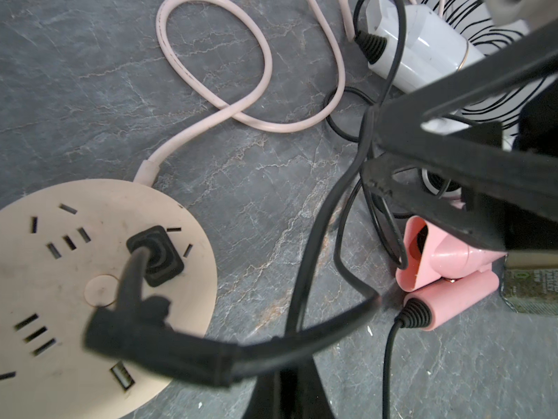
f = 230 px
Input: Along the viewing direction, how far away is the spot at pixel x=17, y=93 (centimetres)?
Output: 14.8
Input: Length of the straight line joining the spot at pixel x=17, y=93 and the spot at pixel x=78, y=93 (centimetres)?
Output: 2.8
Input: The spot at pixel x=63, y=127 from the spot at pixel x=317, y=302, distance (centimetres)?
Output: 20.8
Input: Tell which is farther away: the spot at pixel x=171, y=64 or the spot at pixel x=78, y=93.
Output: spot at pixel x=171, y=64
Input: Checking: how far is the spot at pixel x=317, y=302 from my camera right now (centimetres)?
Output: 19.2
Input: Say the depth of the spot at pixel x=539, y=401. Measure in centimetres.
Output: 28.2
